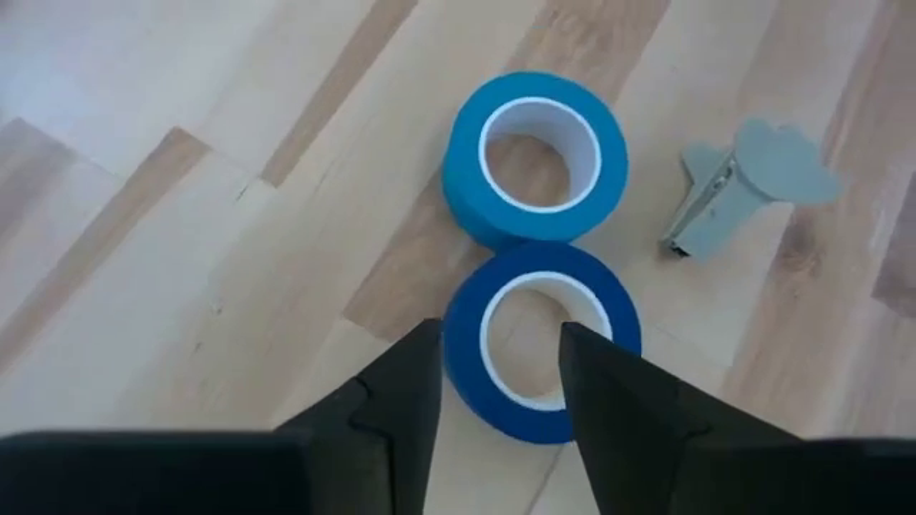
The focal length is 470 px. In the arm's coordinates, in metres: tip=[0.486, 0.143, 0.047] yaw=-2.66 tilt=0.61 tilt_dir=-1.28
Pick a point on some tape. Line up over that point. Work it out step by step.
Tape: pixel (543, 339)
Going straight down, the gripper lands at: (477, 345)
Gap right in the picture ≈ 0.028 m
Gap up in the picture ≈ 0.004 m
Picture right, in the arm's axes = (cos(yaw), sin(yaw)) = (cos(-2.66), sin(-2.66)) = (-0.886, -0.463)
Picture up, in the arm's axes = (-sin(yaw), cos(yaw)) = (0.463, -0.886)
Move = gap right × picture right + gap up × picture up = 0.028 × (-0.886, -0.463) + 0.004 × (0.463, -0.886) = (-0.023, -0.017) m
Target = tip + move = (0.486, 0.143) + (-0.023, -0.017) = (0.463, 0.126) m
Distance to move = √((-0.023)² + (-0.017)²) = 0.029 m
Lined up to begin with (within 0.02 m)? 0.029 ≥ 0.02, so no
